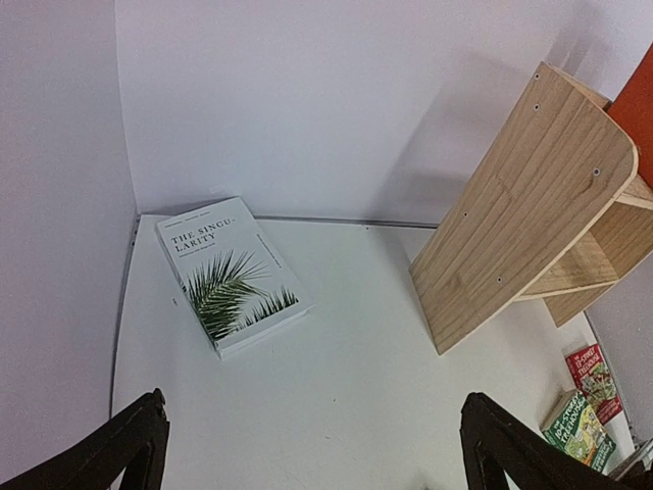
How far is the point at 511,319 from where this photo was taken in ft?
2.26

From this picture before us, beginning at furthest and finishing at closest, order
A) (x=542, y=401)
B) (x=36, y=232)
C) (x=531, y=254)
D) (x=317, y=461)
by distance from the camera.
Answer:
(x=542, y=401), (x=317, y=461), (x=531, y=254), (x=36, y=232)

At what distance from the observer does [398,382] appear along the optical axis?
54.4cm

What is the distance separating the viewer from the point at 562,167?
1.138 ft

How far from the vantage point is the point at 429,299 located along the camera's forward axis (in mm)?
638

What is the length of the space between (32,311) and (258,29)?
1.476 feet

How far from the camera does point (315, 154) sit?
63.0cm

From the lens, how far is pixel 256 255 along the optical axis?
596 millimetres

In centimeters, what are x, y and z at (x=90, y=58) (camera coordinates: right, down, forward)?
(-27.5, -21.9, 31.9)

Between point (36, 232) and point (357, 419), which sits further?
point (357, 419)

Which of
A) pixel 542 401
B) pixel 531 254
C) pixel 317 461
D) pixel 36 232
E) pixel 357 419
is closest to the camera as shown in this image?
pixel 36 232

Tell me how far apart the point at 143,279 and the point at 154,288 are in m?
0.03

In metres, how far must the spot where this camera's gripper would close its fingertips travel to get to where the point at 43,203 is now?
0.32

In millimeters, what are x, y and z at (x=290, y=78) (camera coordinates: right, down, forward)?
(-42, -253, 504)

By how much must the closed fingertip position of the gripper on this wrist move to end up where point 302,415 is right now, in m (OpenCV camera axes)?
(-0.022, 0.211, 0.383)

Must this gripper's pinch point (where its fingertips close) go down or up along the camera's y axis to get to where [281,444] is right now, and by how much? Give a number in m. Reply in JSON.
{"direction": "down", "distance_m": 0.243}

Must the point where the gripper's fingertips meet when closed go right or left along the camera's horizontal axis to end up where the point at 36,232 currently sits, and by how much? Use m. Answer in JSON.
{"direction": "left", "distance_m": 0.258}

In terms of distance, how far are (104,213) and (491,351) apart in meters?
0.74

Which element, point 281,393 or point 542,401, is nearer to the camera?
point 281,393

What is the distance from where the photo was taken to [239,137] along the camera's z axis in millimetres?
572

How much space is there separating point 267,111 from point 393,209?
1.240ft

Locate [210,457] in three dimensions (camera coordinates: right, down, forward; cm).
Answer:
(-14.9, 30.4, 40.4)

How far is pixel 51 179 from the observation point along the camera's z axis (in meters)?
0.27

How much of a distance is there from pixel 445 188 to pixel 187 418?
69.0 cm

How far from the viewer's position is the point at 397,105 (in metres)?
0.57

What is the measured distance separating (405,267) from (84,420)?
2.076 ft

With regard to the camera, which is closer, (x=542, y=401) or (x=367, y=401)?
(x=367, y=401)
